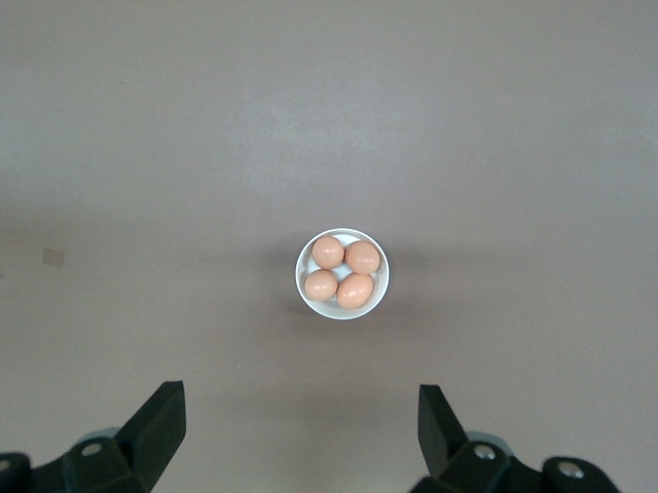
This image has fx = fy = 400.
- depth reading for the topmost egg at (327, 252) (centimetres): 50
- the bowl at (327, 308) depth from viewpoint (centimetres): 53
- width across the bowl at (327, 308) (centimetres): 12
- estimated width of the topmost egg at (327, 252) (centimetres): 4
